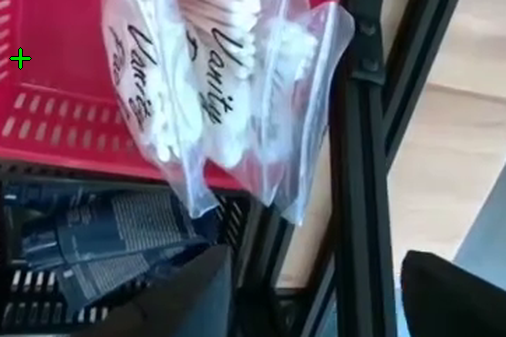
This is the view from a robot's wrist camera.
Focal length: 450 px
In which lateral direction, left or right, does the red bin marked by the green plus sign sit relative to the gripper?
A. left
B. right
A
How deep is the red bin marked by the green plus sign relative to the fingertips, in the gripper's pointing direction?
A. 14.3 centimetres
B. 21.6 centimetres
A
